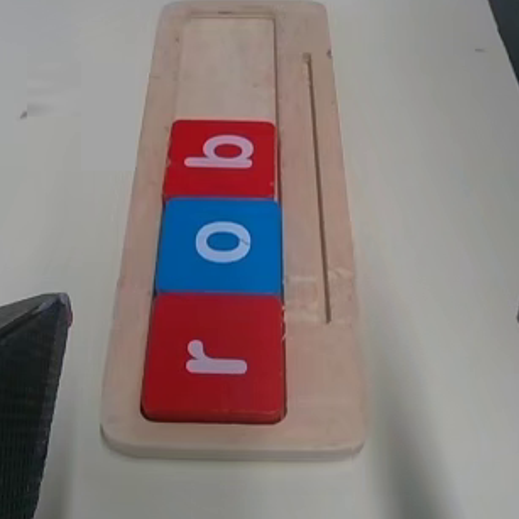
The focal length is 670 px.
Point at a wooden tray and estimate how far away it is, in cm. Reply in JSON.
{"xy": [230, 58], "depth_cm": 21.6}
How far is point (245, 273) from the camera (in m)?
0.154
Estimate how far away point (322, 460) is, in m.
0.140
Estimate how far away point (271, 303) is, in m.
0.150
